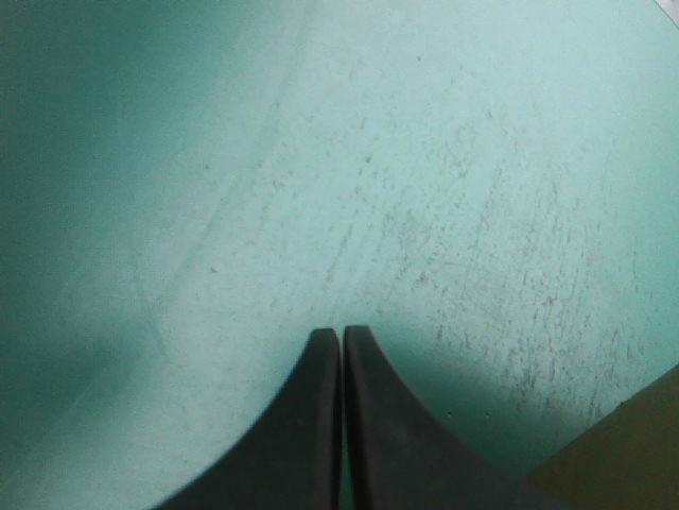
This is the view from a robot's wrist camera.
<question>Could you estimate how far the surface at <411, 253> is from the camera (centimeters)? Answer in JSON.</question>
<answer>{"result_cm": 31.3}</answer>
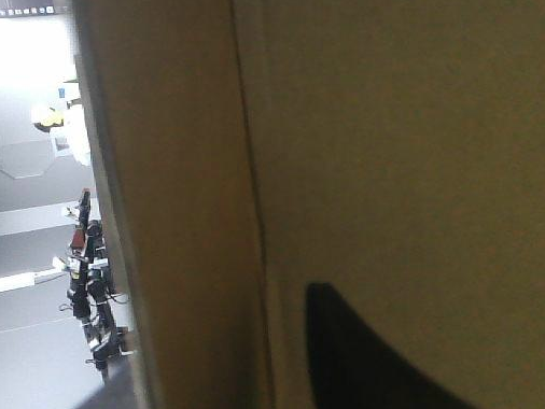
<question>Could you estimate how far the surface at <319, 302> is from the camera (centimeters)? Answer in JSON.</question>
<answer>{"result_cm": 10.6}</answer>
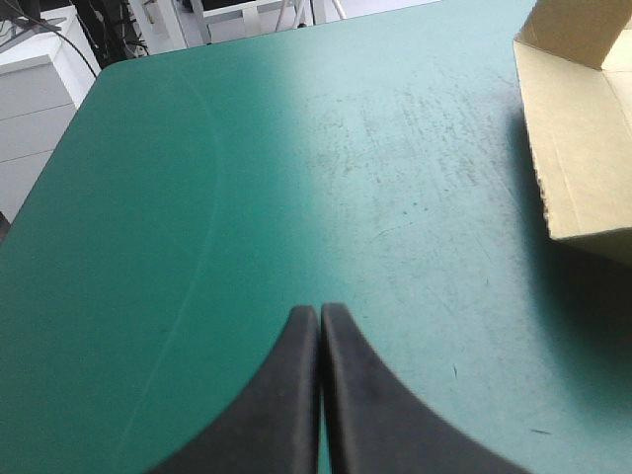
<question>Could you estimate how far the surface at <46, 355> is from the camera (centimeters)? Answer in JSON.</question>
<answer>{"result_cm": 34.3}</answer>
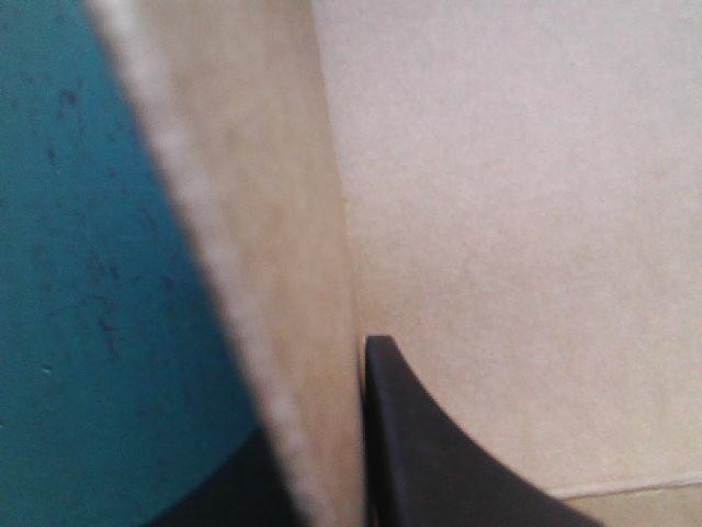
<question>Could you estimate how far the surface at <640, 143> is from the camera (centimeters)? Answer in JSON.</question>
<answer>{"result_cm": 18.0}</answer>
